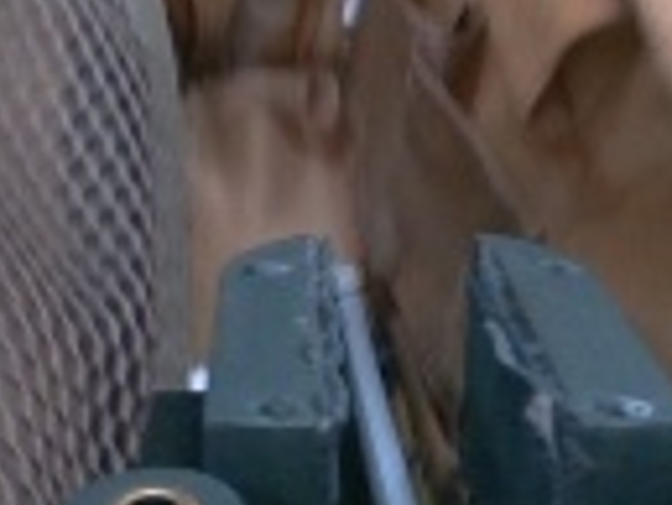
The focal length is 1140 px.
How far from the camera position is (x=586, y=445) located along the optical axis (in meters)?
0.076

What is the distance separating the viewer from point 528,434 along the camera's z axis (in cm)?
8.1

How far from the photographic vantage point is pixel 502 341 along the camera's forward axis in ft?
0.290

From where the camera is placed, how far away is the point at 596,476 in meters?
0.076

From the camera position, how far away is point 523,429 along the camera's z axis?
0.082 meters

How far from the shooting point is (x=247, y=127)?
230 mm

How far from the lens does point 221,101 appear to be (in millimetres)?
233
